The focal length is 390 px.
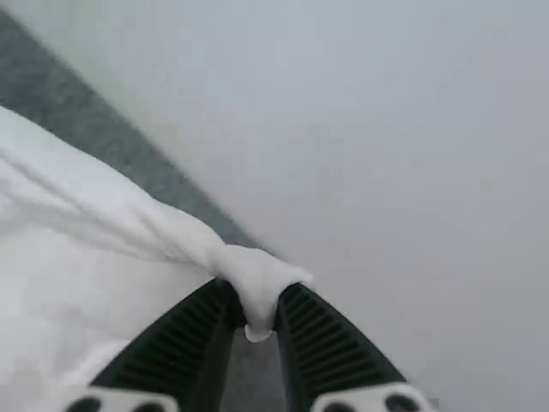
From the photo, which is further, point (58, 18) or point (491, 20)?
point (58, 18)

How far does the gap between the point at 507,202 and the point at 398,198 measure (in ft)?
0.22

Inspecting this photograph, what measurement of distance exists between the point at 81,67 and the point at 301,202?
215 mm

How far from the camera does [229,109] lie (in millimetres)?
305

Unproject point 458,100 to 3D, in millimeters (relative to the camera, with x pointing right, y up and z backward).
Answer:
(108, 59, -226)

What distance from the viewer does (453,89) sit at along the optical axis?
0.735ft

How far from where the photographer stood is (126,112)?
1.096 ft

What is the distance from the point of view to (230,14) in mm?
261

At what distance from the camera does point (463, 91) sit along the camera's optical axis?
0.22 meters

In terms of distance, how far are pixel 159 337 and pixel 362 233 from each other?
0.830 ft

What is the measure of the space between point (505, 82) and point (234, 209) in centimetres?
23.2

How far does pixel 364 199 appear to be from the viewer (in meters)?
0.30

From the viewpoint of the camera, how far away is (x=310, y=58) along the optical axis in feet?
0.84

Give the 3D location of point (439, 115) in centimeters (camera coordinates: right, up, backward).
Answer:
(10.2, 5.3, -23.6)

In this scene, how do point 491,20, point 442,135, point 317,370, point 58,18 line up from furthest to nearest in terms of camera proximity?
point 58,18 > point 442,135 > point 491,20 > point 317,370

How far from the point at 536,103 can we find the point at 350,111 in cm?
10.4

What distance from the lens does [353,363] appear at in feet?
0.28

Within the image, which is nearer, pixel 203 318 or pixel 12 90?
pixel 203 318

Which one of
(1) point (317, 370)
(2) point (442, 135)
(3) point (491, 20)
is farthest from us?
(2) point (442, 135)

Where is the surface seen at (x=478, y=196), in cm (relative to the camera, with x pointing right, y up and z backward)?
(13.6, 0.4, -25.7)

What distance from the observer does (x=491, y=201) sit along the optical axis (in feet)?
0.84

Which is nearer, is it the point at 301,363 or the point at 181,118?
the point at 301,363

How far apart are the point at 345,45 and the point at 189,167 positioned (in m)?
0.18
